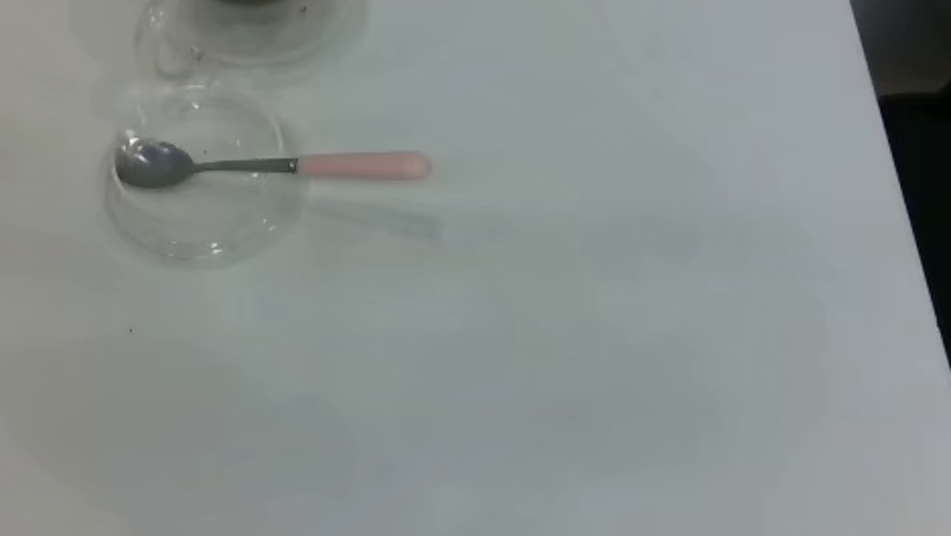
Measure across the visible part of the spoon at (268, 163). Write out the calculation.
Real span ≈ 13.6 cm
Edges: (116, 163), (428, 163)
Span in pixels = 428 − 116 = 312 px
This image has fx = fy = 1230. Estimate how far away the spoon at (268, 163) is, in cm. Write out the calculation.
Depth = focal length × real span / span in pixels = 1230 × 13.6 / 312 = 53.6 cm
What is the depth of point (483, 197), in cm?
54.4
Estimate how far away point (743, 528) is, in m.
0.48
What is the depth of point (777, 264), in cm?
53.4
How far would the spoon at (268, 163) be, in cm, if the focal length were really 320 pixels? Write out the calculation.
Depth = focal length × real span / span in pixels = 320 × 13.6 / 312 = 13.9 cm
